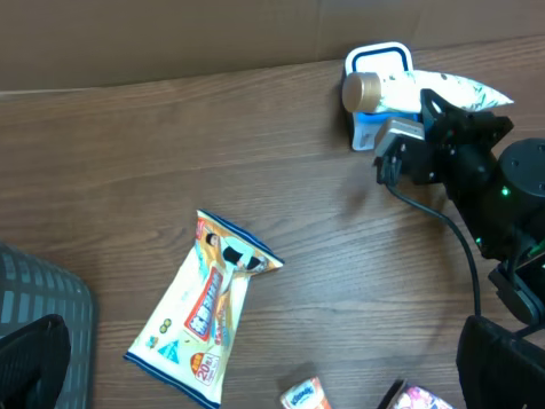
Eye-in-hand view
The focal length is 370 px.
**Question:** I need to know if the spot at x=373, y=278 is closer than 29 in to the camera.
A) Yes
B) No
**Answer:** A

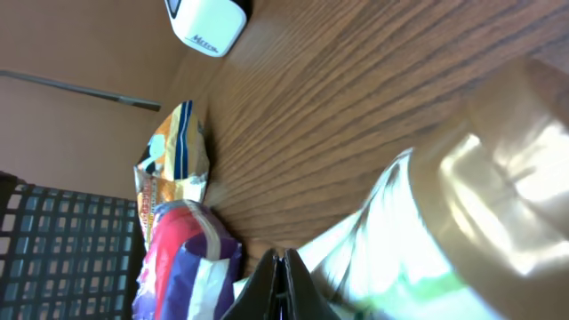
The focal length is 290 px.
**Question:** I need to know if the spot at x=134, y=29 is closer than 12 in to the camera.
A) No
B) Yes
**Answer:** A

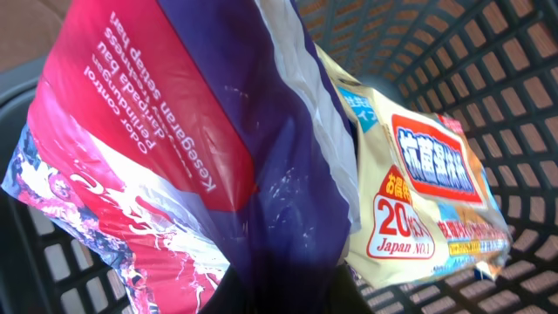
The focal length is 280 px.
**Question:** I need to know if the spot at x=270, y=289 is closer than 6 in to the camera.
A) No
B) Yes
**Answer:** B

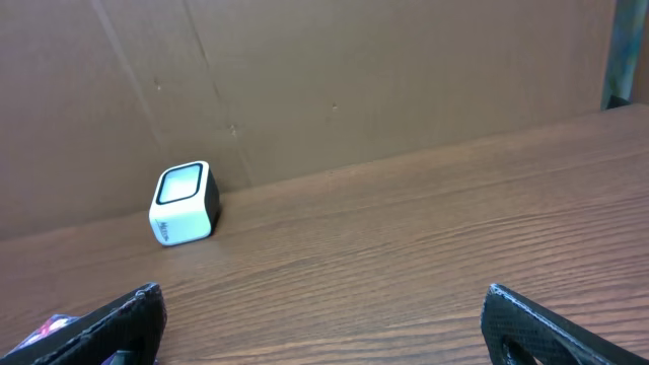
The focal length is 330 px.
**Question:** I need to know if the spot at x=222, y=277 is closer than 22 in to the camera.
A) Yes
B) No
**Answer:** A

